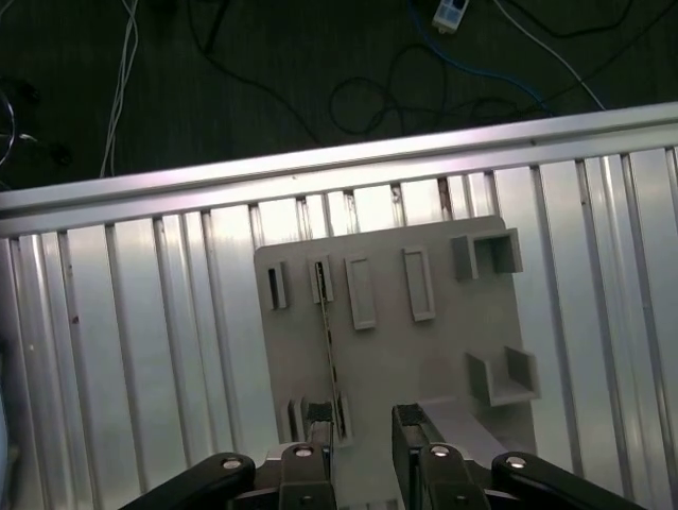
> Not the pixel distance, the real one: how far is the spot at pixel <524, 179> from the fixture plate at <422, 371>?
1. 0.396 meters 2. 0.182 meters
2
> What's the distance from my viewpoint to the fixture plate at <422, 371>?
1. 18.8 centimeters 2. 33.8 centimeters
2
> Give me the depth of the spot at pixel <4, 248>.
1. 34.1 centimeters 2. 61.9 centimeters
1
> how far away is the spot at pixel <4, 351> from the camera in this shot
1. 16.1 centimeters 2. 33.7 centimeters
2
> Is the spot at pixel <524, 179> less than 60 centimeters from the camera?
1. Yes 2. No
1
